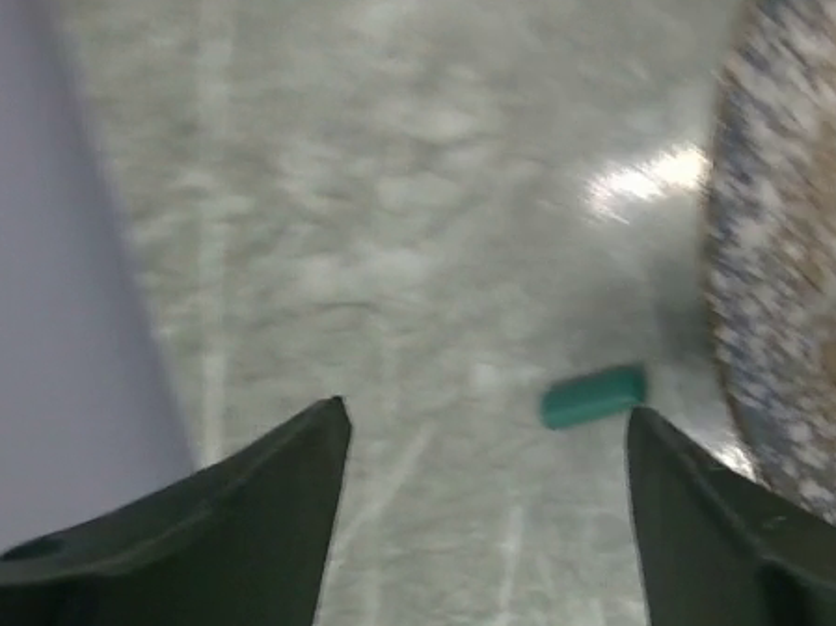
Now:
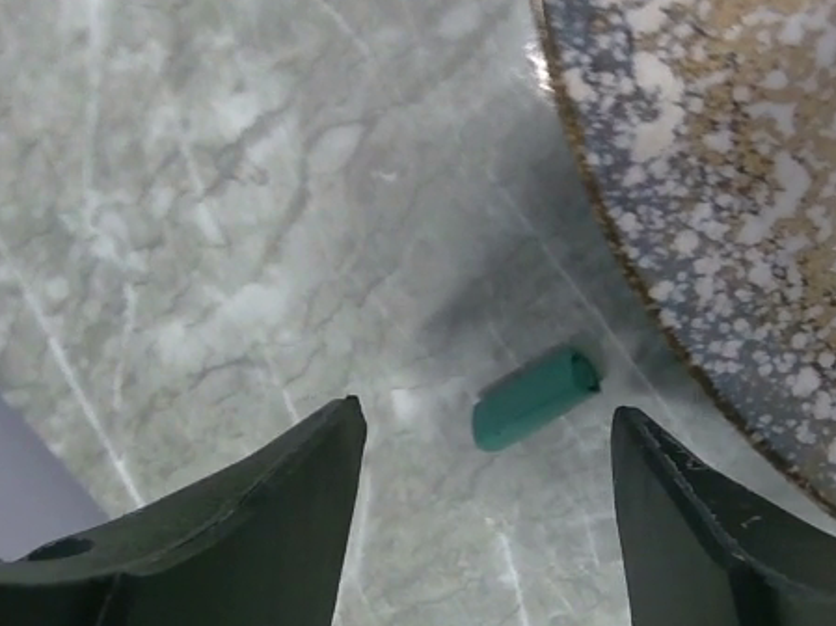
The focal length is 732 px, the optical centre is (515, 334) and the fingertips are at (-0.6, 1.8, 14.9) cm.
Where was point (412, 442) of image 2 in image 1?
[477, 409]
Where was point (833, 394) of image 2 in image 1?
[816, 447]
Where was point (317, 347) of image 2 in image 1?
[434, 312]
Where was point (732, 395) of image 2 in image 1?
[750, 423]
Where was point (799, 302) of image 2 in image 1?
[813, 376]
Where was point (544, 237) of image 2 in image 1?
[645, 282]
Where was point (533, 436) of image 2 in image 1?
[578, 429]
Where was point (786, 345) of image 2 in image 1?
[795, 402]
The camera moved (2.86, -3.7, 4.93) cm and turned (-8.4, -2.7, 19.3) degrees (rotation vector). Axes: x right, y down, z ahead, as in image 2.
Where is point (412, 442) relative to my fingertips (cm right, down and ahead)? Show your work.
In image 1: (477, 409)
Lens distortion: small
Corrected for the turn = (477, 409) rotated by (8.4, 2.7, -19.3) degrees = (520, 306)
Disparity in y = 306 - 442 = -136 px
Pixels from centre = 306 - 334 = -28 px
Depth = (focal length · move down - pixels from centre · move ahead) / disparity = (732 · (-3.7) - (-28) · 4.93) / (-136) = (-2708.4 - (-138.04)) / (-136) = -2570.36 / (-136) = 18.9 cm
Right of the camera = (x - centre x) · depth / focal length = (412 - 515) · 18.9 / 732 = -2.7 cm
Down from the camera = (y - centre y) · depth / focal length = (442 - 334) · 18.9 / 732 = 2.8 cm
Offset = (right, down, depth) - fingertips = (-2.7, 2.8, 18.9) - (-0.6, 1.8, 14.9) = (-2.1, 1.0, 4.0) cm
Between the fingers? no
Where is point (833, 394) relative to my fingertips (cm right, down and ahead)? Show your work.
In image 1: (816, 447)
Lens distortion: small
Corrected for the turn = (816, 447) rotated by (8.4, 2.7, -19.3) degrees = (859, 229)
Disparity in y = 229 - 394 = -165 px
Pixels from centre = 229 - 334 = -105 px
Depth = (focal length · move down - pixels from centre · move ahead) / disparity = (732 · (-3.7) - (-105) · 4.93) / (-165) = (-2708.4 - (-517.65)) / (-165) = -2190.75 / (-165) = 13.3 cm
Right of the camera = (x - centre x) · depth / focal length = (833 - 515) · 13.3 / 732 = 5.8 cm
Down from the camera = (y - centre y) · depth / focal length = (394 - 334) · 13.3 / 732 = 1.1 cm
Offset = (right, down, depth) - fingertips = (5.8, 1.1, 13.3) - (-0.6, 1.8, 14.9) = (6.4, -0.7, -1.6) cm
Between the fingers? no
